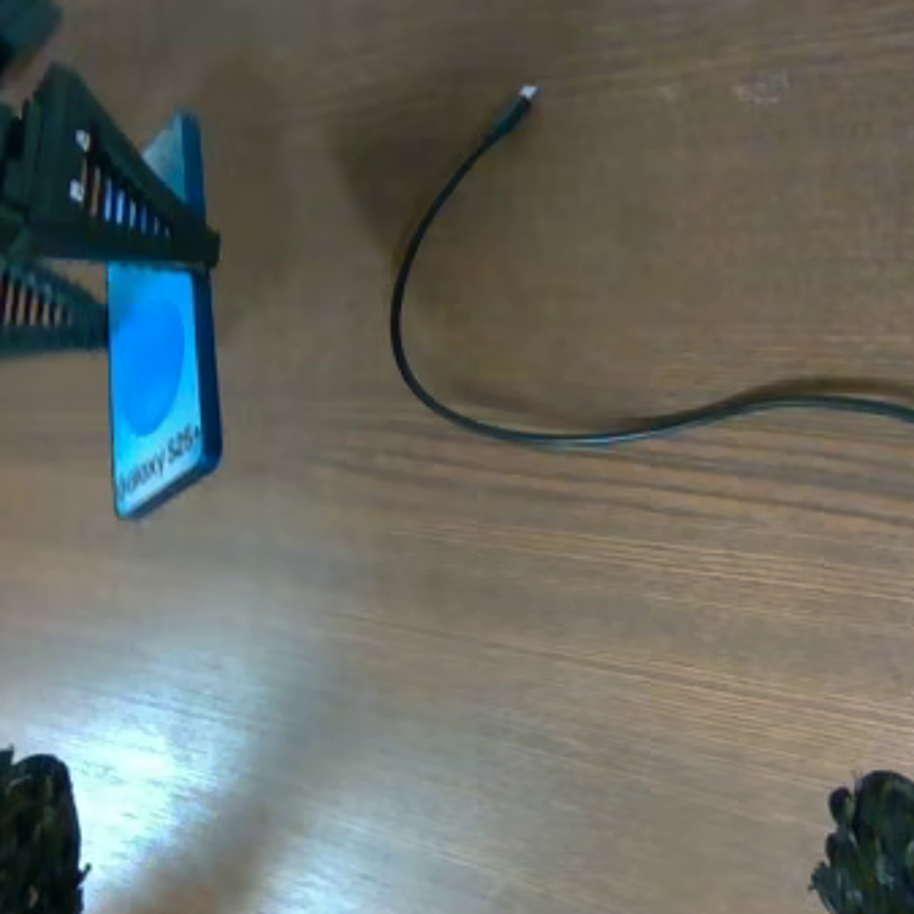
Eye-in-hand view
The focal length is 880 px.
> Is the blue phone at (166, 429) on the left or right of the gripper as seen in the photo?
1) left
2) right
1
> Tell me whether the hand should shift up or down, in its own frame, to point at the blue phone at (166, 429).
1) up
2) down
2
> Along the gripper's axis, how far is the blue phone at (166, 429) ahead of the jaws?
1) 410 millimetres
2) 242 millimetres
2
